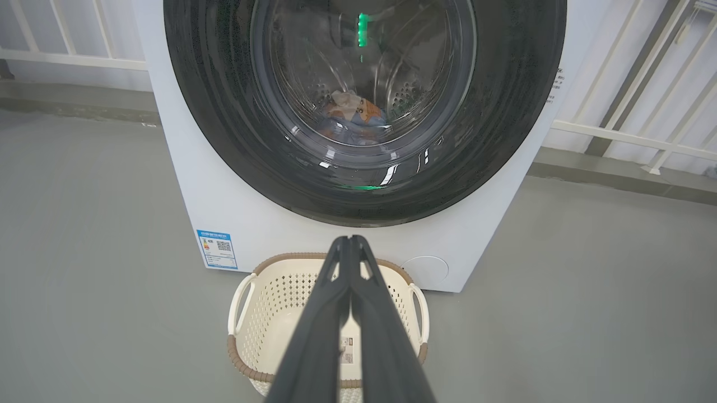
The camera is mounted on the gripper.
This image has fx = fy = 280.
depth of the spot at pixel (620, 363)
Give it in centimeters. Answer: 51.2cm
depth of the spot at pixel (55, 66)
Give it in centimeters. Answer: 103.2cm
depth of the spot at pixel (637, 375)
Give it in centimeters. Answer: 49.2cm
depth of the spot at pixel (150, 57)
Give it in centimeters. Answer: 34.7cm
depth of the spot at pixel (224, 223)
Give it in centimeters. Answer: 51.1cm
